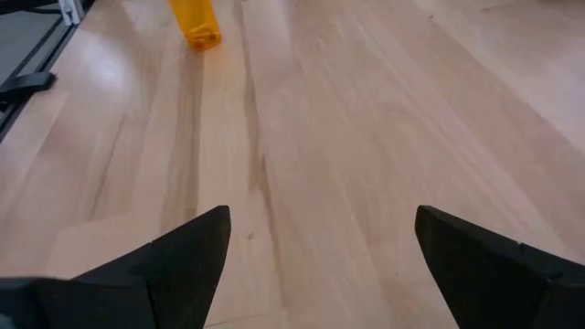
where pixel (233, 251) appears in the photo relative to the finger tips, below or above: below
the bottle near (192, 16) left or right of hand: left
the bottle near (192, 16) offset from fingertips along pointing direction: 23 cm
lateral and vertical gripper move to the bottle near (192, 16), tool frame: left: 11 cm, then up: 9 cm
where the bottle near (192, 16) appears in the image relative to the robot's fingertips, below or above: above
